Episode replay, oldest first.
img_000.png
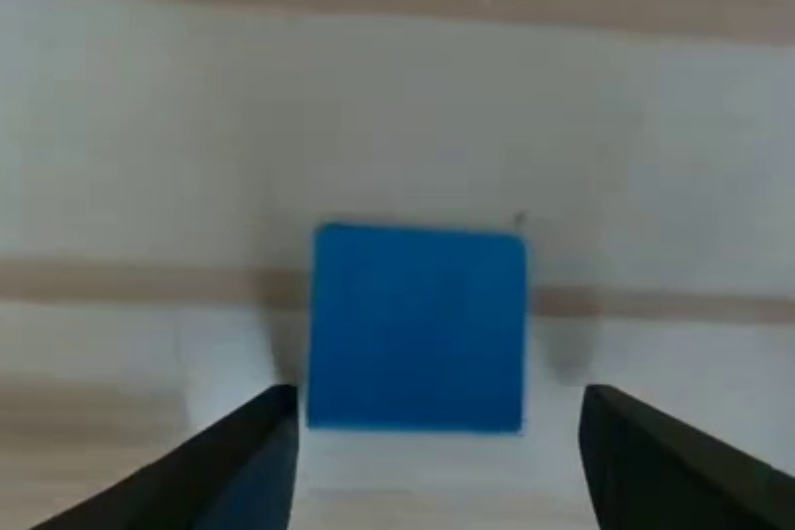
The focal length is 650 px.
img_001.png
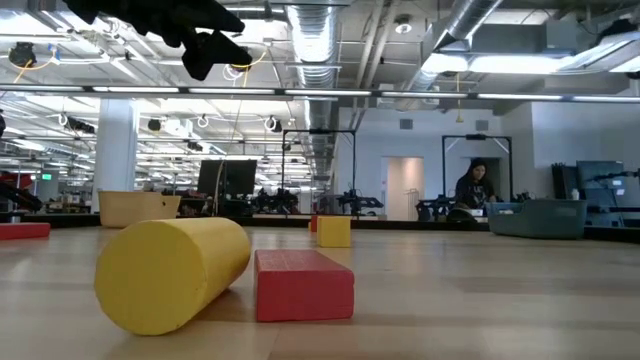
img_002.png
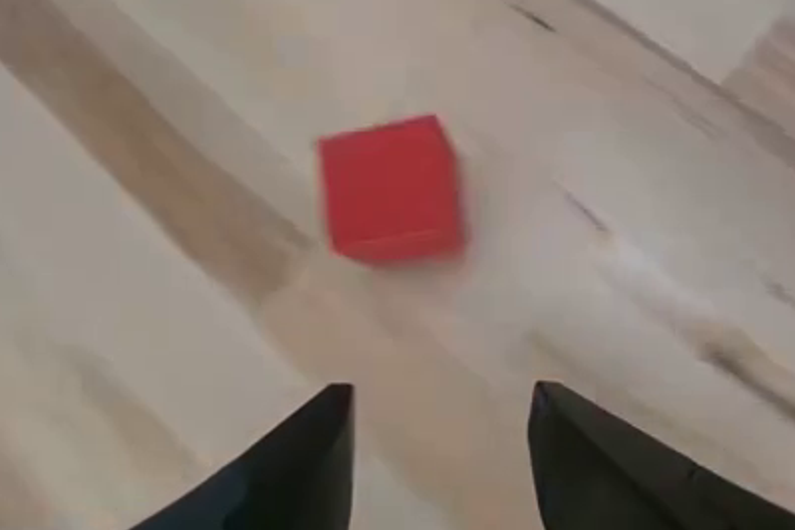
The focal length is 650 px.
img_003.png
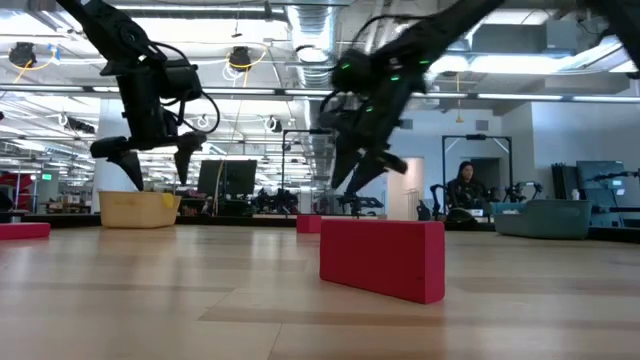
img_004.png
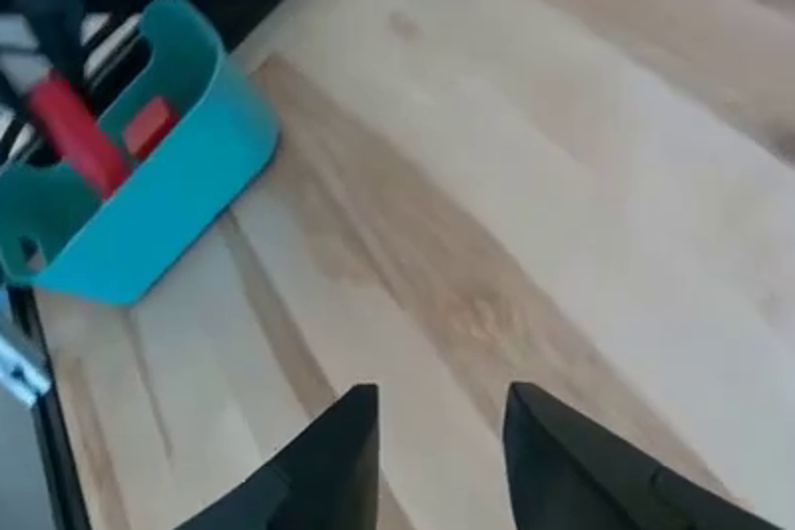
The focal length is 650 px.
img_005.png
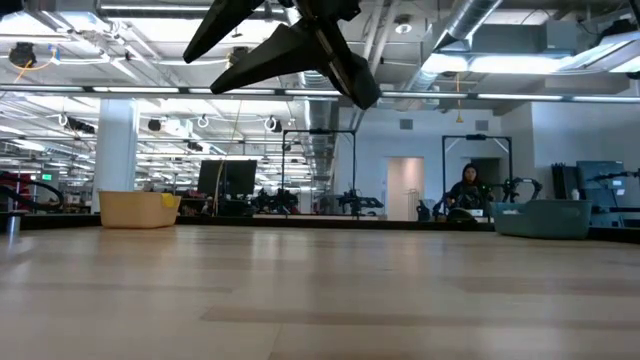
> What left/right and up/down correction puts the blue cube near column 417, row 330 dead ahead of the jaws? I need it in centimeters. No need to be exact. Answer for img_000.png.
1 centimeter to the left; 2 centimeters up
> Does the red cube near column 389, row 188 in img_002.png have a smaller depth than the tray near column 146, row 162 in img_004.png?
yes
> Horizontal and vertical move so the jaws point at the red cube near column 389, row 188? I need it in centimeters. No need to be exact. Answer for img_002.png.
1 centimeter to the left; 3 centimeters up
